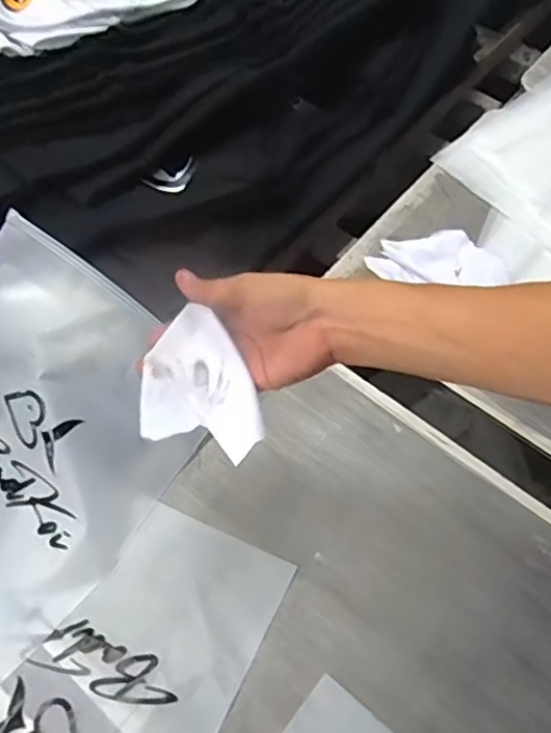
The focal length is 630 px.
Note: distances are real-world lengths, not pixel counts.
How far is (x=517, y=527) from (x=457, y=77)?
629mm

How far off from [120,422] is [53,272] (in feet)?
0.507

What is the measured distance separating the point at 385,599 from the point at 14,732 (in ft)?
1.132

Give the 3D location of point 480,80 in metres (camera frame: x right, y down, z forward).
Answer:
(0.296, -0.406, 0.902)

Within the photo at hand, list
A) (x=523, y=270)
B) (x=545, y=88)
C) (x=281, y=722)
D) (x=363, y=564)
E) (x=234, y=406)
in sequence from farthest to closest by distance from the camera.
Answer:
(x=545, y=88), (x=523, y=270), (x=363, y=564), (x=281, y=722), (x=234, y=406)

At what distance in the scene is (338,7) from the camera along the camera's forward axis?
72.4cm

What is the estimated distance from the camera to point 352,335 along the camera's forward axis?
44.0 centimetres

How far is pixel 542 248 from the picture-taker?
73.4 centimetres

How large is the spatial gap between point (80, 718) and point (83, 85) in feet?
1.881

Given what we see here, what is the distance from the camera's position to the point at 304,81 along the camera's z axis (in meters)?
0.703

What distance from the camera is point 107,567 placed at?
60.9 centimetres

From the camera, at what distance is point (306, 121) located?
0.714 metres

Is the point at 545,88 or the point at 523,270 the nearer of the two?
the point at 523,270

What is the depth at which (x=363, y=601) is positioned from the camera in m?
0.573

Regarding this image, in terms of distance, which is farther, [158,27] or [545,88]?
[545,88]

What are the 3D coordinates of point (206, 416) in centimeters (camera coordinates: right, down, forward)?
(-5.0, 4.0, 47.6)

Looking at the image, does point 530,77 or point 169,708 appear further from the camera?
point 530,77

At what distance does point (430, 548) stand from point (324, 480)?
0.408ft

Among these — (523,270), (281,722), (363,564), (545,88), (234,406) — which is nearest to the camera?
(234,406)

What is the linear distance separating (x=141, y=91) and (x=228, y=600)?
0.486m

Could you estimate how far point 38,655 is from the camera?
22.78 inches

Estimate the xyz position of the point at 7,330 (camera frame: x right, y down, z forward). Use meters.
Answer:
(-0.252, -0.031, 0.622)

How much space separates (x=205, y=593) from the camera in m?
0.592
